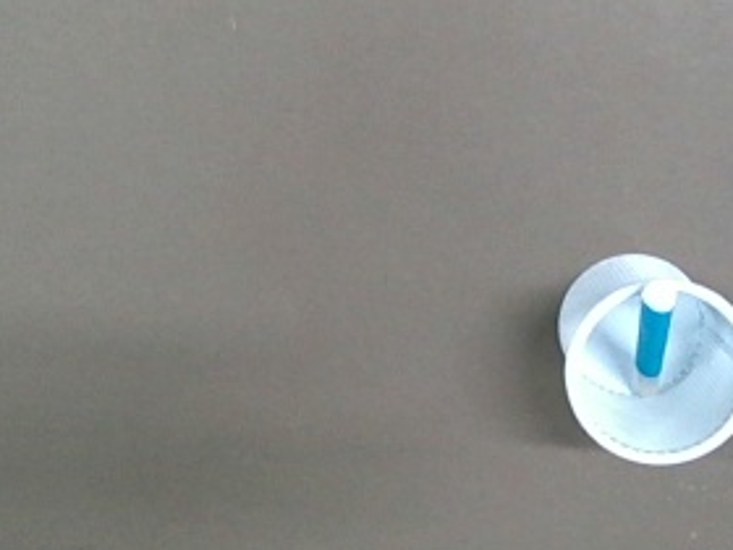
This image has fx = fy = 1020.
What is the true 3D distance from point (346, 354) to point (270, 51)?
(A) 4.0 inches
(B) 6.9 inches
B
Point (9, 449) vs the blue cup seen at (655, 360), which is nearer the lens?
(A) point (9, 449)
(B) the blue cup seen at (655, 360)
B
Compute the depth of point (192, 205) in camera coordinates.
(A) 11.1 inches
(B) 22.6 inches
B
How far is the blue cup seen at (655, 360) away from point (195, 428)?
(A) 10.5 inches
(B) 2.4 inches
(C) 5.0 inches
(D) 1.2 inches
A
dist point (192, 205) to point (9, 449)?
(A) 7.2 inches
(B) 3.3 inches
A
